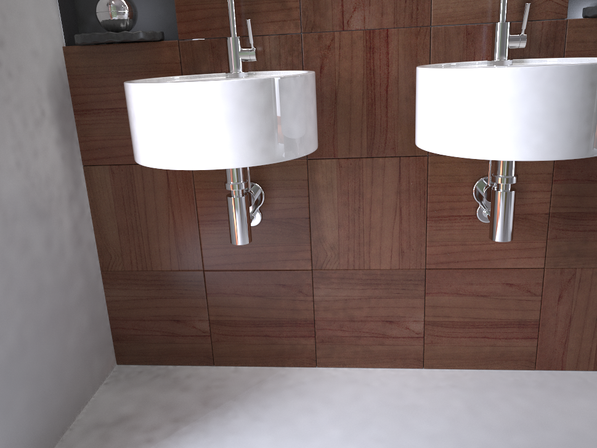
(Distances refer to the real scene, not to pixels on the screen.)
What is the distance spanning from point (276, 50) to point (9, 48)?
61cm

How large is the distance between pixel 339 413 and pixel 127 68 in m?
1.06

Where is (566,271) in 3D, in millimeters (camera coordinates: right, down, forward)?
(724, 128, 1474)

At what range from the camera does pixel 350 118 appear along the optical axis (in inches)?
55.4

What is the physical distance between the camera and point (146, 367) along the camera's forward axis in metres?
1.70

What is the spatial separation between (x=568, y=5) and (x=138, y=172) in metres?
1.21

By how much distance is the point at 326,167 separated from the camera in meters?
1.46

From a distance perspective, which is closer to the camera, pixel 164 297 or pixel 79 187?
pixel 79 187

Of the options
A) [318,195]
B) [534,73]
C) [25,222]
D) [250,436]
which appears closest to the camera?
[534,73]

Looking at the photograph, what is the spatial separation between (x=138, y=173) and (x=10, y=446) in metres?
0.73

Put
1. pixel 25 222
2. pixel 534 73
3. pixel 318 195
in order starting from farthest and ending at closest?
pixel 318 195 > pixel 25 222 > pixel 534 73

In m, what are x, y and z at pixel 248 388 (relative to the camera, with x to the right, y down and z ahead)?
(-0.14, 0.47, 1.56)

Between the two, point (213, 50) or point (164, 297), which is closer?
point (213, 50)

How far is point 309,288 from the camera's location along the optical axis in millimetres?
1568

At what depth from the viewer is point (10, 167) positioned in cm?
121

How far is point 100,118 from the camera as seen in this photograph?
4.85 feet

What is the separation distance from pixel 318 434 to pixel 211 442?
27 centimetres

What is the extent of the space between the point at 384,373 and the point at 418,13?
0.99 metres

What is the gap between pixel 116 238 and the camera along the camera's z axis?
1583mm

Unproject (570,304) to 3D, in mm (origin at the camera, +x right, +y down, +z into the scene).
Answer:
(747, 220, 1501)

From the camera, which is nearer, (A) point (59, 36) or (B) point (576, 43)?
(B) point (576, 43)

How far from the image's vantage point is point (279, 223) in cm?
152

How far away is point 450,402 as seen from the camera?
1.46 meters
